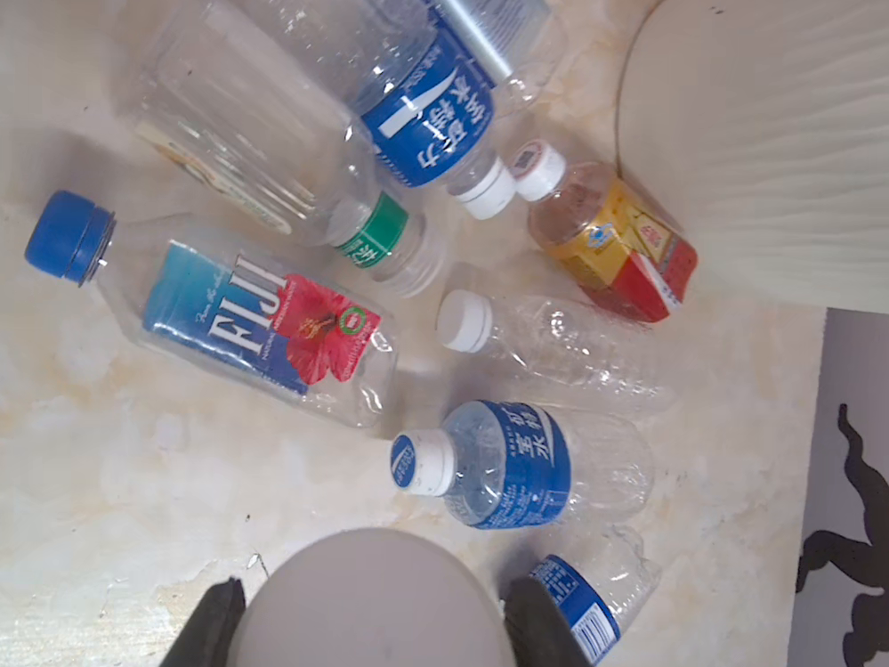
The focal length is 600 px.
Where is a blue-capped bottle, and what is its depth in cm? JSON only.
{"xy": [205, 296], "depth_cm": 23.7}
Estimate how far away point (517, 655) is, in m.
0.083
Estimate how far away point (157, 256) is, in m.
0.254
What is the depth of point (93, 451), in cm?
26.8
